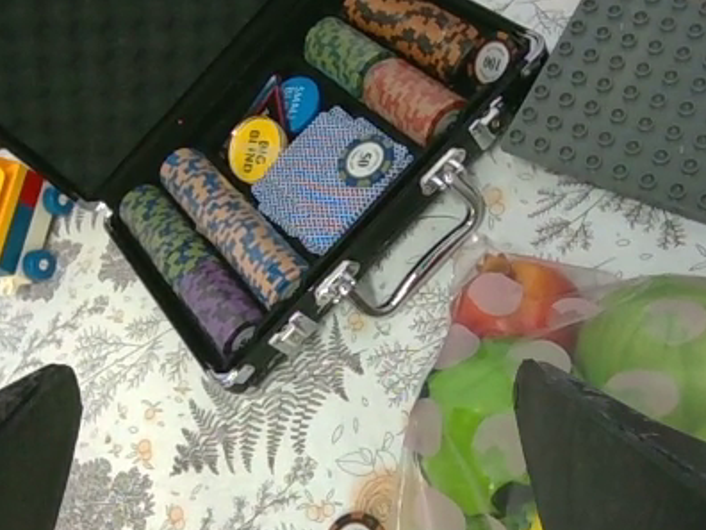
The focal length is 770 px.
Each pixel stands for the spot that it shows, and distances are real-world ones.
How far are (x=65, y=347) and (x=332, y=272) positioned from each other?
0.273m

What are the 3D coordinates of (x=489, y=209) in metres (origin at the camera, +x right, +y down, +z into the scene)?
(0.085, -0.035, 0.496)

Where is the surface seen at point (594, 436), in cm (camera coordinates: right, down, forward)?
(3.4, 2.4, 11.2)

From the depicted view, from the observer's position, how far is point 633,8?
477 mm

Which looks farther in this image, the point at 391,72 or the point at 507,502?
the point at 391,72

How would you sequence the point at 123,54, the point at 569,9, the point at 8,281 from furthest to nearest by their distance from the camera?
the point at 8,281 > the point at 123,54 > the point at 569,9

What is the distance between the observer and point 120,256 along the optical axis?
2.088 ft

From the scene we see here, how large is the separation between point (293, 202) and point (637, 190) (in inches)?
8.68

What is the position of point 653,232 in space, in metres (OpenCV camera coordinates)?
(0.167, -0.018, 0.443)

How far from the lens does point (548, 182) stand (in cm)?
48.5

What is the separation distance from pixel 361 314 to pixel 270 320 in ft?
0.200

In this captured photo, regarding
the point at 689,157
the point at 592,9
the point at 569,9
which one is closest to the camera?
the point at 689,157

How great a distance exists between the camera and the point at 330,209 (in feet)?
1.696

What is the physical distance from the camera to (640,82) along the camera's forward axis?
46.0cm

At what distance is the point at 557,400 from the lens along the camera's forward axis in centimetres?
12.9

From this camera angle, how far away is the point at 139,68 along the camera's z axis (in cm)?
59.4

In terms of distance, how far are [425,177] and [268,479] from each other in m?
0.215

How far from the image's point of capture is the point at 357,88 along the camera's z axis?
0.537 meters

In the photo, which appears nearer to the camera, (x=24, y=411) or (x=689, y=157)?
(x=24, y=411)

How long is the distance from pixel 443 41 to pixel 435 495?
0.304 m

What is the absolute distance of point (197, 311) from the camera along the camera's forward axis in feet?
1.697

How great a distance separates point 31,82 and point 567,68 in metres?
0.380

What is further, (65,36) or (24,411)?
(65,36)
